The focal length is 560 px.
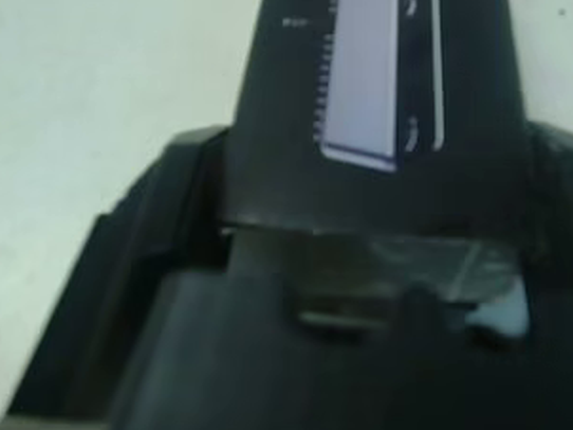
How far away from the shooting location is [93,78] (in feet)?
0.558

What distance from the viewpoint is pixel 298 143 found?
4.08 inches

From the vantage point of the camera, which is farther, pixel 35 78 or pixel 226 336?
pixel 35 78

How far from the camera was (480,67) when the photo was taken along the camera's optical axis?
0.356 ft

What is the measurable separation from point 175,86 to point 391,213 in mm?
97

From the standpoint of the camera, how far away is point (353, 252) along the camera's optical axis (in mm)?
96

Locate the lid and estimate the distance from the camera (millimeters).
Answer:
(376, 50), 114 millimeters

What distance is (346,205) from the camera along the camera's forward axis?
96 millimetres

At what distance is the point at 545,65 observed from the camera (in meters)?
0.171

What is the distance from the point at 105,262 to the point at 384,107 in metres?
0.057

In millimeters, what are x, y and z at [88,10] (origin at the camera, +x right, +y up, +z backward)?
(-60, 63, -181)

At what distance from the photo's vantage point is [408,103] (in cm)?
10.6

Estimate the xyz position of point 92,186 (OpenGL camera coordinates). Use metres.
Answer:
(-0.050, 0.008, -0.155)

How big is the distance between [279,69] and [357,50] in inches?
0.66

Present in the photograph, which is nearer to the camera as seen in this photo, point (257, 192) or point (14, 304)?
point (257, 192)

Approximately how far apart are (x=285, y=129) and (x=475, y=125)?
0.118 feet

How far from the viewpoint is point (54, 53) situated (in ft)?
0.569

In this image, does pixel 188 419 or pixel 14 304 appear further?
pixel 14 304
